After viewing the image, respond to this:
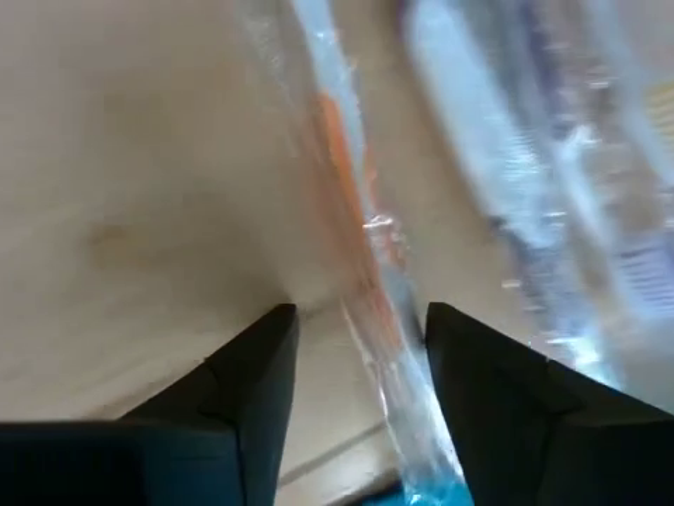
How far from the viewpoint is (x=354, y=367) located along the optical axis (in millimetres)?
117

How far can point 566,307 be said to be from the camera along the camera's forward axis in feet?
0.44

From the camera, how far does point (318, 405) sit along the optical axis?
11.7 cm

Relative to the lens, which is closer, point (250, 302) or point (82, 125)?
point (82, 125)

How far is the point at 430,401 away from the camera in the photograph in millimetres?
129

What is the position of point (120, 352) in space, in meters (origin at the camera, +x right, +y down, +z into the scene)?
(-0.046, 0.021, 0.097)

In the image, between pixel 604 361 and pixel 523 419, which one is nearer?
pixel 523 419

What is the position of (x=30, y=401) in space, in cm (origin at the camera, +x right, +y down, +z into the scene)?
(-6.4, 3.1, 9.4)

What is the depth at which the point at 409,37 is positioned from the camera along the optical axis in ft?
0.31

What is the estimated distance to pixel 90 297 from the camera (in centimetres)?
9.1

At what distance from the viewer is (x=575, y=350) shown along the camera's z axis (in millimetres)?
140

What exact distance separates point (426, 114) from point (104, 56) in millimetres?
65

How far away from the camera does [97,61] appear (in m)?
0.08

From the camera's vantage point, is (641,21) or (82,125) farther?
(641,21)

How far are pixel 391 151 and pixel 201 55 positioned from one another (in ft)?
0.14

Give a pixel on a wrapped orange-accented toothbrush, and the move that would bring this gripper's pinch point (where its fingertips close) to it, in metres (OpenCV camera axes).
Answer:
(350,182), offset (-0.005, -0.033, -0.009)

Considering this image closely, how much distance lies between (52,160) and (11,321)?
0.03 m

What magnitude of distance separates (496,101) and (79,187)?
90 mm
